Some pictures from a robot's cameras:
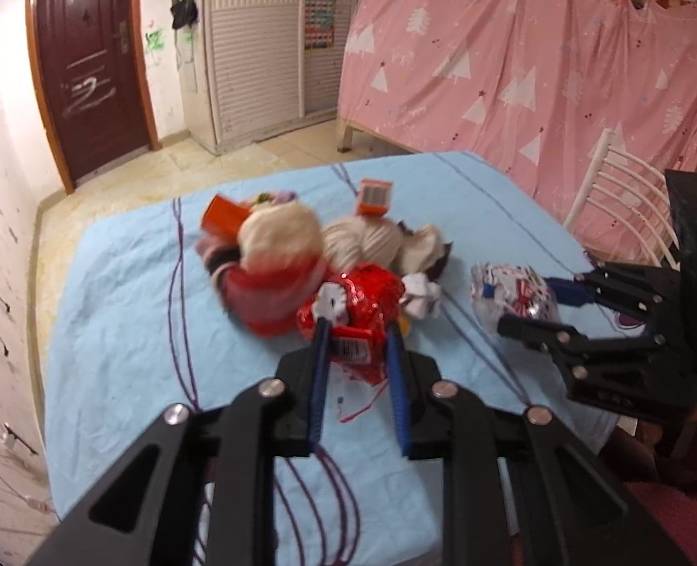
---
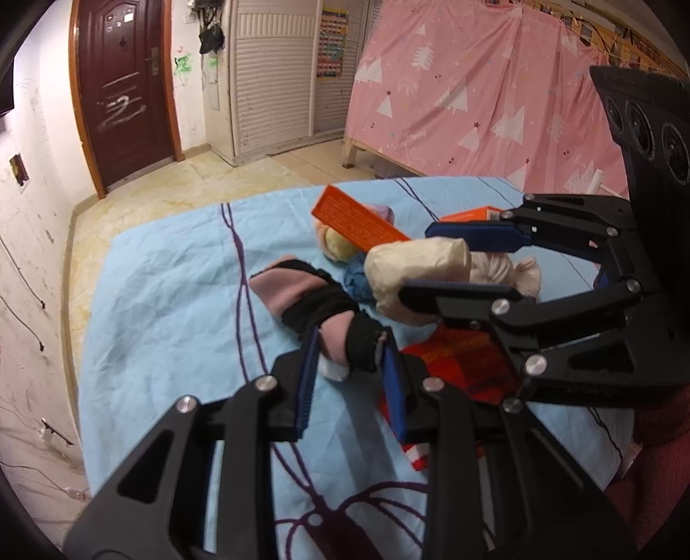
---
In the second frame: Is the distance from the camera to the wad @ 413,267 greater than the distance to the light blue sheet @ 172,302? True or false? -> False
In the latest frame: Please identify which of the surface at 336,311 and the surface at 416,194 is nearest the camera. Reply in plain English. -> Should be the surface at 336,311.
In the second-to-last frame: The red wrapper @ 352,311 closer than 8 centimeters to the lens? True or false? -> False
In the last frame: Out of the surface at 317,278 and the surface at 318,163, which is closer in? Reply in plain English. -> I'd say the surface at 317,278.
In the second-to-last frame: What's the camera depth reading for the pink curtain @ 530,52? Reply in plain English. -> Around 93.9 centimeters.
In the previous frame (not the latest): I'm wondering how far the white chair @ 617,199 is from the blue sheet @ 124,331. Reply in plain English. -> Roughly 87.2 centimeters.
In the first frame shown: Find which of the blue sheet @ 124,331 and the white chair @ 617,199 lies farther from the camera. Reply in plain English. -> The white chair, it's more distant.
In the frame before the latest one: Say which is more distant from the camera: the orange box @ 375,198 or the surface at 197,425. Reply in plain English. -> The orange box @ 375,198 is further away.
